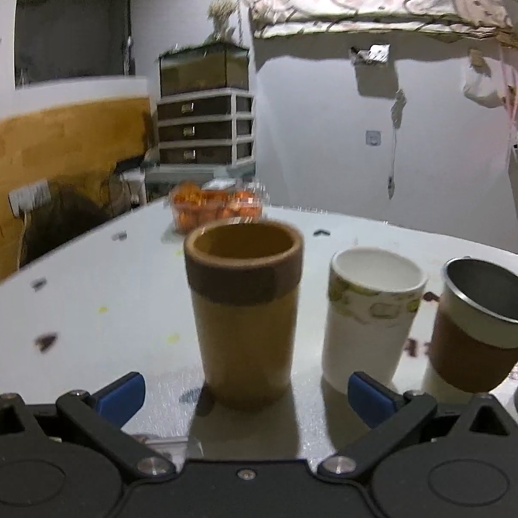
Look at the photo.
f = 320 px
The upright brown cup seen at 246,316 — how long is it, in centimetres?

13.6 centimetres.

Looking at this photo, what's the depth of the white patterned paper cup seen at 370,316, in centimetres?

17.8 centimetres.

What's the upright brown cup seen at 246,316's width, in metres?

0.064 metres.

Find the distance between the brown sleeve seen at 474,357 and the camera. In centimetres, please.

16.2 centimetres.

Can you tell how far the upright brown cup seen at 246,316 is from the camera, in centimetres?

17.7 centimetres.

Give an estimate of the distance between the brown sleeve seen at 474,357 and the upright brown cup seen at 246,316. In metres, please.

0.148 metres.

